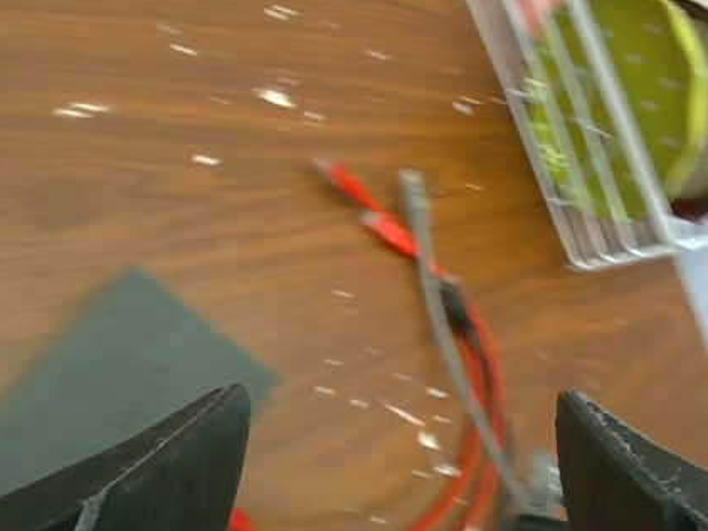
[request] Let me know whether the point at 14,390 is farther from the camera than 72 centimeters.
[reply] no
[request] does the point at 123,71 exceed 30 centimeters in distance from the camera
[reply] yes
[request] Where along the depth axis is the point at 464,390, counting from the camera? In cm, please.
[reply] 47.1 centimeters
[request] Which has the larger distance to the camera, the point at 241,121 or the point at 555,268?
[reply] the point at 555,268
[request] What's the z-distance of the point at 61,76 from the camera? In cm, please.
[reply] 39.0 centimeters
[request] Find the distance between the point at 464,390 and the point at 241,121. In cm, please.
[reply] 24.2 centimeters
[request] Between the point at 14,390 and the point at 555,268, how far is it? In cm, please.
[reply] 43.3 centimeters
